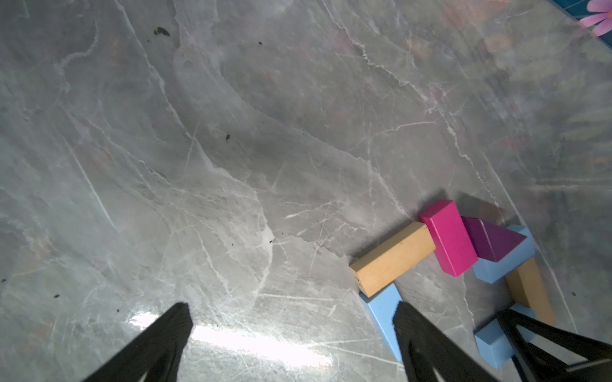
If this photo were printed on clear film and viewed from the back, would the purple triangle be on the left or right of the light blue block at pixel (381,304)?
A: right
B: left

B

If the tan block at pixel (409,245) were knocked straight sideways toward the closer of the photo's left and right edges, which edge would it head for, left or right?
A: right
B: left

A

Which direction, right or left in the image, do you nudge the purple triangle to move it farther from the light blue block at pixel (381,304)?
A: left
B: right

B

